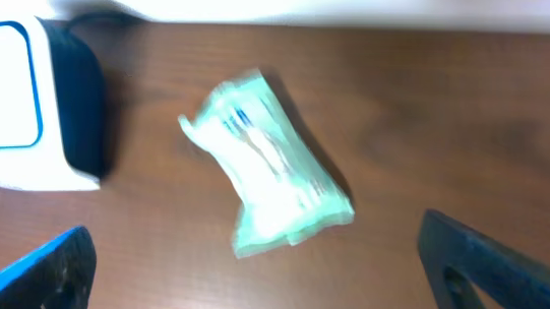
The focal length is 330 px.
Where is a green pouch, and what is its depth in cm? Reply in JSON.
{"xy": [296, 202], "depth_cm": 22.9}
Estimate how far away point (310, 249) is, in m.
0.230
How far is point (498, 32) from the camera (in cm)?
22.7
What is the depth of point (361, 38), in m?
0.247
